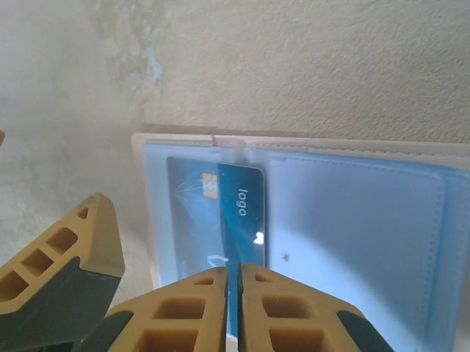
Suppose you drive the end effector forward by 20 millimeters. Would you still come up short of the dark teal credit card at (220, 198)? Yes.
